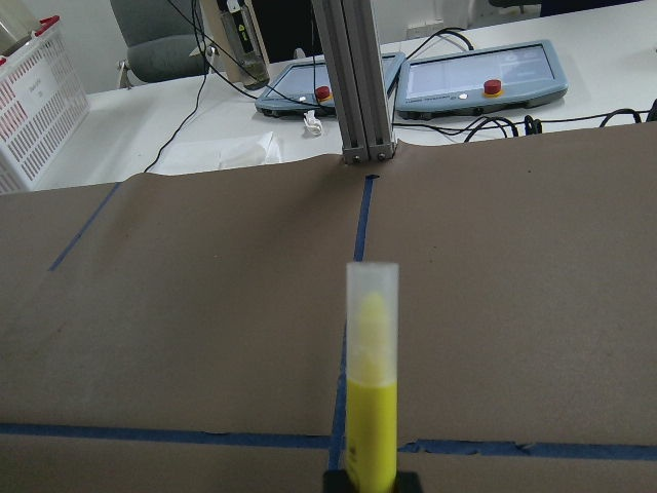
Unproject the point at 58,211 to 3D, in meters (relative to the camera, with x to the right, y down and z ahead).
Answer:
(-0.409, -0.051, 0.714)

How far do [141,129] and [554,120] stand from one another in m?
0.900

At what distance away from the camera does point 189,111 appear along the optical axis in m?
1.160

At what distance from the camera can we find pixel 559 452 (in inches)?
12.36

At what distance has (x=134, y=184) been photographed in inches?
28.48

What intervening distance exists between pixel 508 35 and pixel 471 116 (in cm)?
37.7

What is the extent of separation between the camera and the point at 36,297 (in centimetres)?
56.6

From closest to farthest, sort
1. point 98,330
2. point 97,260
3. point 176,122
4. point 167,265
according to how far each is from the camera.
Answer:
point 98,330 < point 167,265 < point 97,260 < point 176,122

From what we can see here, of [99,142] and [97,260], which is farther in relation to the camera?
[99,142]

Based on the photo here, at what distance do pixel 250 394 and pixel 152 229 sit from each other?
1.031 feet

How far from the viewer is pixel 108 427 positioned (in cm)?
40.5

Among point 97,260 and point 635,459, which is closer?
point 635,459

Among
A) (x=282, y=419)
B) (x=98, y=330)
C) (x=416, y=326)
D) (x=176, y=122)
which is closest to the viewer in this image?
(x=282, y=419)

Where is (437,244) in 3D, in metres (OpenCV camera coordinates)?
(0.110, 0.000, 0.485)

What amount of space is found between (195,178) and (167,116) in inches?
21.73

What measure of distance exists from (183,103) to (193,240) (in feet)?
2.461

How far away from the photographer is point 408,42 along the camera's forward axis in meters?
1.169

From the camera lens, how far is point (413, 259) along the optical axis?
0.478m

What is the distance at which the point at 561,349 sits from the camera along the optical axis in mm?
370

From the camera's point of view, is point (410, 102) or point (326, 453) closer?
point (326, 453)

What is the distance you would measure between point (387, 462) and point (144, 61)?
95.25 inches

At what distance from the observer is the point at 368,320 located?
122mm

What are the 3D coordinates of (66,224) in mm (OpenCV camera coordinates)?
(-378, -29, 680)
